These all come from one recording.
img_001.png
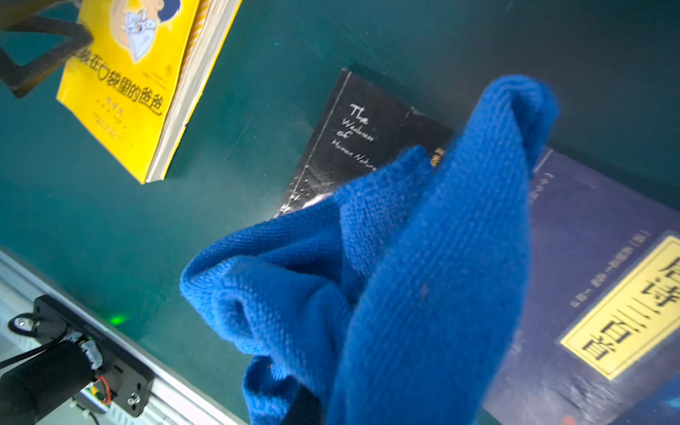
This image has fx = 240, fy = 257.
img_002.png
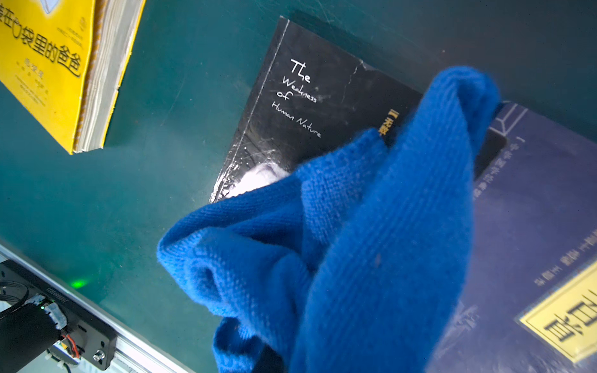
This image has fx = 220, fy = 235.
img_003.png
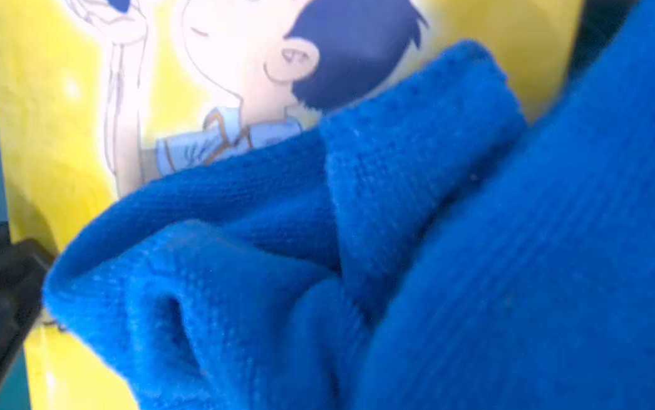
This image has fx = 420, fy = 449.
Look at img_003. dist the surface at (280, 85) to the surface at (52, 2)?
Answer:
They're about 0.065 meters apart.
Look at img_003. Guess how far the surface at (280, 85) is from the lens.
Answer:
Its depth is about 0.092 meters.
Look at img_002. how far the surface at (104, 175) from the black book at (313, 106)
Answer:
Roughly 0.234 meters in a straight line.
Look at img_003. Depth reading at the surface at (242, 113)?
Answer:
0.097 meters or so.
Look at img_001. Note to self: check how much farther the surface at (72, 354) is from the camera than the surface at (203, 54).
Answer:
Roughly 0.079 meters.
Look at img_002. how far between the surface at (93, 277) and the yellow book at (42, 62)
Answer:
Close to 0.232 meters.
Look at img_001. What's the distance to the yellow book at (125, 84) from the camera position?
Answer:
The camera is 0.213 meters from the yellow book at (125, 84).
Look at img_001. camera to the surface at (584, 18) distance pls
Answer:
Around 0.156 meters.
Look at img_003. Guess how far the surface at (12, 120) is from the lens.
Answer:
Somewhere near 0.122 meters.
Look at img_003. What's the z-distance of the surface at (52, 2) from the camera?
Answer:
The depth is 0.104 meters.
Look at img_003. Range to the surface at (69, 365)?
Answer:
Somewhere near 0.151 meters.
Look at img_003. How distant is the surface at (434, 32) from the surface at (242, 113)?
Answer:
Around 0.047 meters, point to point.
